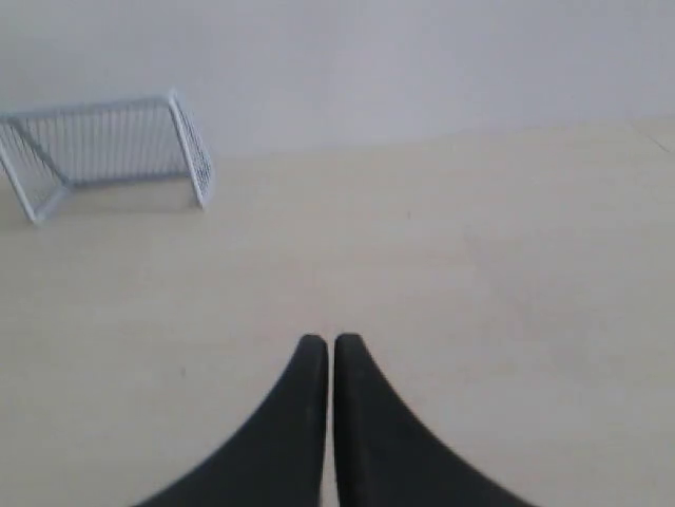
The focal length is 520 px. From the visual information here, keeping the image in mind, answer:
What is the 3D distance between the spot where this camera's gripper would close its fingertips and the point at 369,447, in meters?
0.047

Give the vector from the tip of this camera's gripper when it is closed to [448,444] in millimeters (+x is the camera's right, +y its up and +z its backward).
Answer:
(73, -104, -216)

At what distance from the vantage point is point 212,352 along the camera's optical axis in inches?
16.66

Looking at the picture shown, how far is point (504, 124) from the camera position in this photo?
704 mm

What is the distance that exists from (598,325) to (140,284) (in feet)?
1.335

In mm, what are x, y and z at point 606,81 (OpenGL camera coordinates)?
(349, 193, -677)

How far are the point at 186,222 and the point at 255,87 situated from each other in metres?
0.196

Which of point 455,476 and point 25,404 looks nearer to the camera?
point 455,476

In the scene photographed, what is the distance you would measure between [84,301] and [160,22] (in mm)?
332

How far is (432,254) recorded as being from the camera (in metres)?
0.503

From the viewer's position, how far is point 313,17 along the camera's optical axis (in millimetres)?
615

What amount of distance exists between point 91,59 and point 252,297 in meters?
0.380

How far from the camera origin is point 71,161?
68.3cm

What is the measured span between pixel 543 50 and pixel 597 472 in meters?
0.511

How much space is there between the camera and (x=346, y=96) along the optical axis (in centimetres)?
67.3

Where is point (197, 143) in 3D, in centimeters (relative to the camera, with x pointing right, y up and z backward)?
(-16.9, 10.8, -63.6)

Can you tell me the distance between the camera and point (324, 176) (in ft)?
2.169

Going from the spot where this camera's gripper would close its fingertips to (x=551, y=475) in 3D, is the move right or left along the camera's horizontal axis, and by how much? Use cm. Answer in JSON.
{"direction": "right", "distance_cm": 12.9}

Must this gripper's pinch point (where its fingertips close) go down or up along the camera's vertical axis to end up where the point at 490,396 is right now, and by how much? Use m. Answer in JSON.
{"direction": "down", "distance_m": 0.082}

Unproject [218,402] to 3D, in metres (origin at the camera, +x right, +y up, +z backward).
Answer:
(-0.085, -0.125, -0.381)

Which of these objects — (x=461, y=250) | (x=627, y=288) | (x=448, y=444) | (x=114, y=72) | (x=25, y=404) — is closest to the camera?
(x=448, y=444)

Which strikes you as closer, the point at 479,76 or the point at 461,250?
the point at 461,250

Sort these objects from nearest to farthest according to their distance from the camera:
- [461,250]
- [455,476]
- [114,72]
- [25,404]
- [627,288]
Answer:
[455,476]
[25,404]
[627,288]
[461,250]
[114,72]

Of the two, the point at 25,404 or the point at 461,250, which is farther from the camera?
the point at 461,250

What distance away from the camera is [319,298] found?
1.526 feet

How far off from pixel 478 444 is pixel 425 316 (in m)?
0.119

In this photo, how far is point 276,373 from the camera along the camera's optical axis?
399 mm
